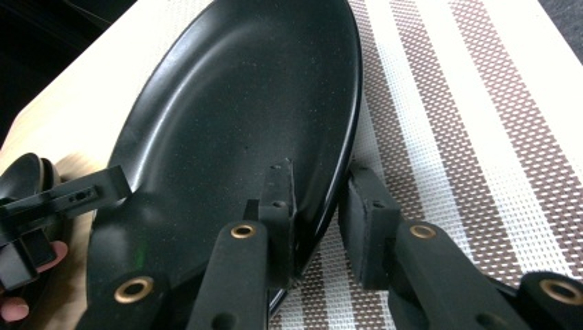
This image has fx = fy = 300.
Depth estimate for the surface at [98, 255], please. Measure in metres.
0.193 m.

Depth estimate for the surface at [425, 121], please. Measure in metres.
0.124 m.

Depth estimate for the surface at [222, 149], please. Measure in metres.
0.183 m.

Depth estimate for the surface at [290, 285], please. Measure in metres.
0.076 m.

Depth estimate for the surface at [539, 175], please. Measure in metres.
0.096 m.

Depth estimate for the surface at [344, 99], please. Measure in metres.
0.091 m.

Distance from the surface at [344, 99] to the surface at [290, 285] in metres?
0.055 m.

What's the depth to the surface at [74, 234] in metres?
0.277 m.

